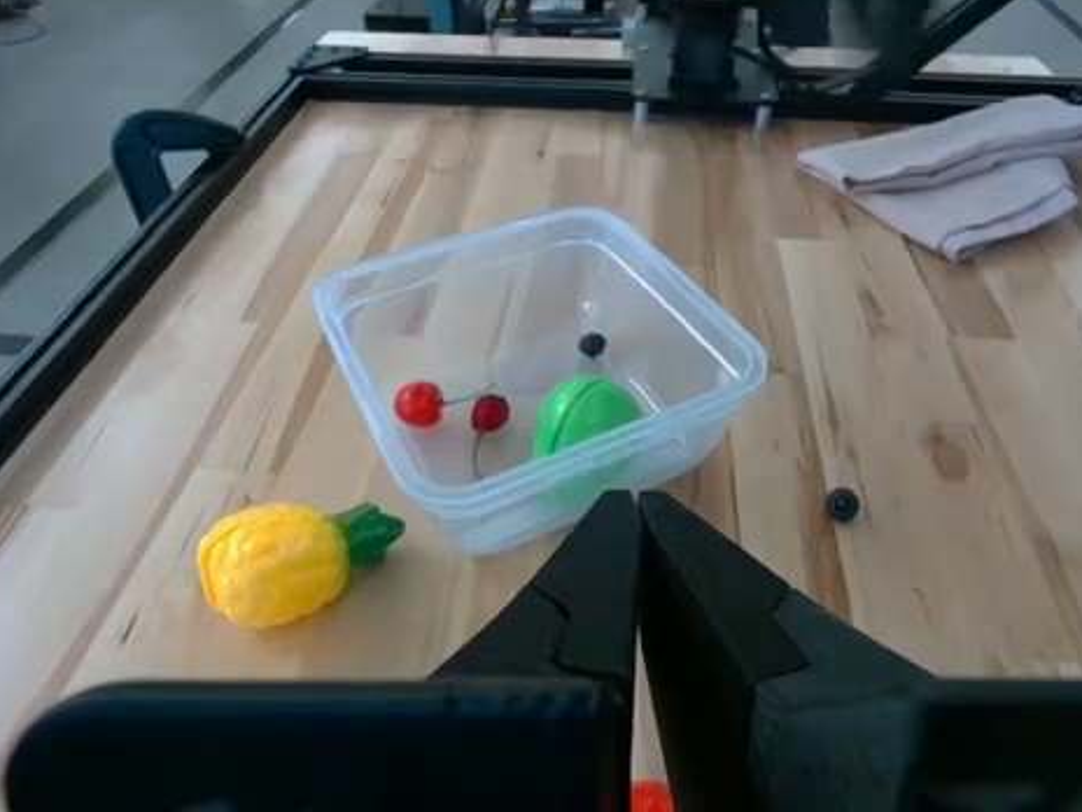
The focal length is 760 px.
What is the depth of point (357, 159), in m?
0.613
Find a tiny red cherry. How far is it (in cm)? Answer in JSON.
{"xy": [420, 395], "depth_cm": 38.7}
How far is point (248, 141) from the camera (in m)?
0.605
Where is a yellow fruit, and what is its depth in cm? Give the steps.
Location: (280, 551)
Edge pixels: (299, 507), (299, 617)
Size in the image = 617 - 507 = 110 px
Physical size ≈ 4.3 cm
Depth = focal length × physical size / size in the image = 760 × 4.3 / 110 = 29.7 cm
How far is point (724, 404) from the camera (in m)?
0.305
